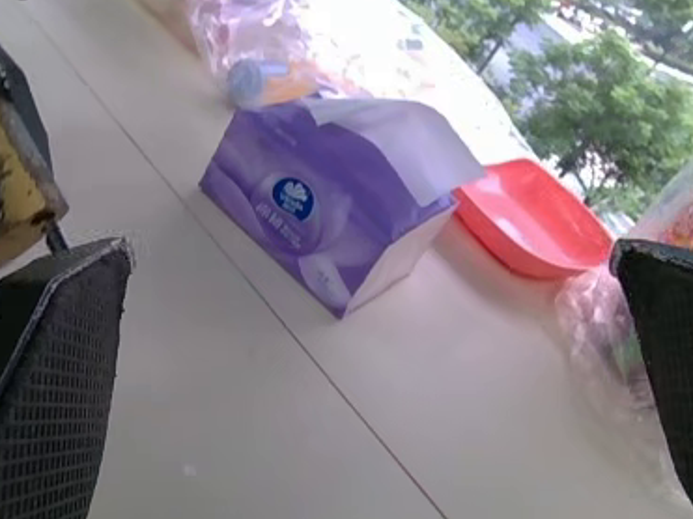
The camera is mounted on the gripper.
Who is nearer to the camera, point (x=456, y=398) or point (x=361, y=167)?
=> Point (x=361, y=167)
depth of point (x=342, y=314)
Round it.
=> 38 cm
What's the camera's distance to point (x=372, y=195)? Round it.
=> 34 cm
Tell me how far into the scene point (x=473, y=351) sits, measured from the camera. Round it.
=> 42 cm
